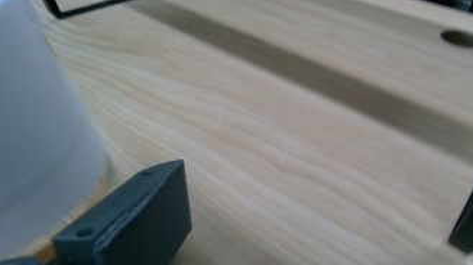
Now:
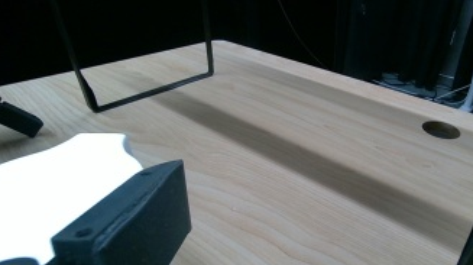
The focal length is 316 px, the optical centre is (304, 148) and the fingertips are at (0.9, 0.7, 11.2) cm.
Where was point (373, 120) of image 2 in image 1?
[384, 32]
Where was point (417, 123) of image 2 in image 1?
[435, 32]
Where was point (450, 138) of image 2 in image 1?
out of view
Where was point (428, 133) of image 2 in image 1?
[448, 43]
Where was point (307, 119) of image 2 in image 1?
[306, 29]
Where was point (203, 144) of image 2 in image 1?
[184, 52]
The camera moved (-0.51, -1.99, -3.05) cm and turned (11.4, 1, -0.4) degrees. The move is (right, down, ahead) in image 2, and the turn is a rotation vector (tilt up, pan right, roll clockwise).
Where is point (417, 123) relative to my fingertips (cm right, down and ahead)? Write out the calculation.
Same point in image 1: (435, 32)
Lens distortion: small, but the shift is too small to rely on once the turn is undone
Estimated depth ≈ 33.8 cm
Right of the camera = (x − centre x) × depth / focal length = (417 − 304) × 33.8 / 316 = 12.1 cm
Down from the camera = (y − centre y) × depth / focal length = (123 − 148) × 33.8 / 316 = -2.7 cm
Offset = (right, down, depth) − fingertips = (12.1, -2.7, 33.8) − (0.9, 0.7, 11.2) = (11.2, -3.4, 22.6) cm
Would the fingertips close on that exact spot? no
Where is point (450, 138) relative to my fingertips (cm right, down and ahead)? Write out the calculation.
Same point in image 1: out of view, so can't triangulate
Estimated depth ≈ 31.8 cm
Right of the camera = (x − centre x) × depth / focal length = (450 − 304) × 31.8 / 316 = 14.7 cm
Down from the camera = (y − centre y) × depth / focal length = (138 − 148) × 31.8 / 316 = -1.0 cm
Offset = (right, down, depth) − fingertips = (14.7, -1.0, 31.8) − (0.9, 0.7, 11.2) = (13.8, -1.7, 20.6) cm
Would the fingertips close on that exact spot? no
